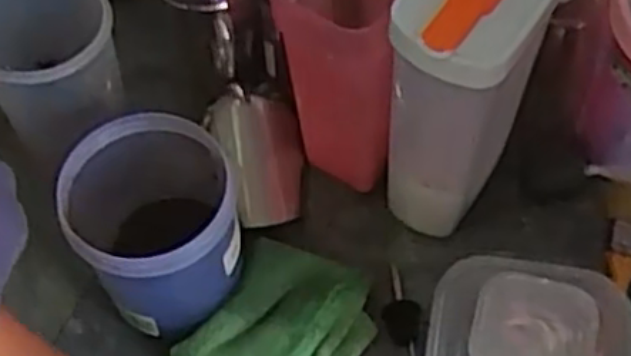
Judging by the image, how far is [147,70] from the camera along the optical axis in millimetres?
846

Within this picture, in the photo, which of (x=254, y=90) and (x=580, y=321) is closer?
(x=580, y=321)

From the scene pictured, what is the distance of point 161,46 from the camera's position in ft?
2.709

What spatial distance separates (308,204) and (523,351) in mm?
244

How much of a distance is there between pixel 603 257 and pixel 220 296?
1.021 feet

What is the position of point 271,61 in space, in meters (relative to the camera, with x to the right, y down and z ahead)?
(-0.037, -0.098, 0.779)

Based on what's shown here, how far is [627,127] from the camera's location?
2.534 feet

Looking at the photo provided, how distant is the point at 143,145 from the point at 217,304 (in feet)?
0.417

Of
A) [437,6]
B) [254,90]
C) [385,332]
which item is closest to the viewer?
[437,6]

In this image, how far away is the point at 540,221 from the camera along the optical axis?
0.765 meters

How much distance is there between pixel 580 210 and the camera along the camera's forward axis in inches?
30.45

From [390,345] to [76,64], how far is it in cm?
31.1

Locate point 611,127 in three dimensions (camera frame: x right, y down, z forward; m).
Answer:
(0.252, -0.043, 0.773)

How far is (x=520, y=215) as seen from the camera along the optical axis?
77.1 centimetres

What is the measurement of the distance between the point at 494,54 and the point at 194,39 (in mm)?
334

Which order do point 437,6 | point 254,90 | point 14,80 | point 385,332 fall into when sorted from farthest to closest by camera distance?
point 254,90 → point 385,332 → point 14,80 → point 437,6

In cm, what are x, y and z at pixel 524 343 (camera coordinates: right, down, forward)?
(13.8, 11.0, 59.8)

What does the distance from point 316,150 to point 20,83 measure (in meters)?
0.234

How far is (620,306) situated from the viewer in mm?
639

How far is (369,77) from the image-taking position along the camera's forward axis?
2.047 ft

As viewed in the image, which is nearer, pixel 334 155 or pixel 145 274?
pixel 145 274

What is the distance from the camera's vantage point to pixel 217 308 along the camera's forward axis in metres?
0.679
